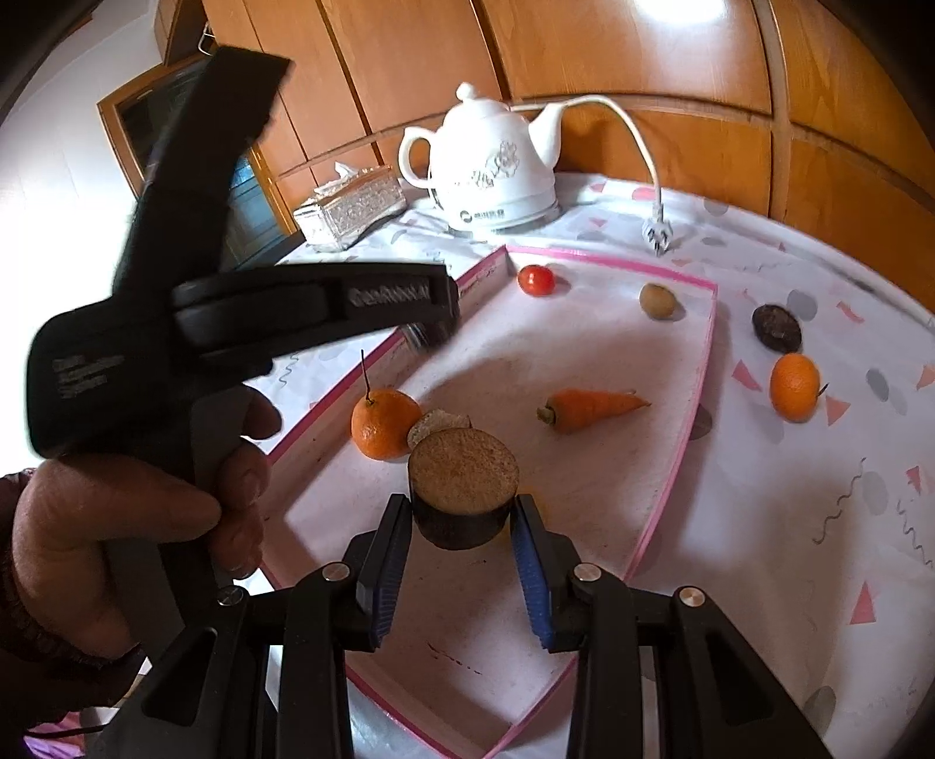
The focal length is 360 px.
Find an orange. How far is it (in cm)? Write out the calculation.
Pixel: (384, 414)
Edges: (370, 458), (395, 390)
Apparent size = √((395 - 370)² + (458 - 390)²) = 72 px
Real size ≈ 3.9 cm
Depth = focal length × real size / apparent size = 360 × 3.9 / 72 = 19.5 cm
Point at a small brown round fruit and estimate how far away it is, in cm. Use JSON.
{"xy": [657, 299], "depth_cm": 21.1}
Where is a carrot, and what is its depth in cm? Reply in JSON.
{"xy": [572, 409], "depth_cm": 17.4}
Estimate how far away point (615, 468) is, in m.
0.164
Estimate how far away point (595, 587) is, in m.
0.071
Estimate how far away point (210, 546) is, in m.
0.085
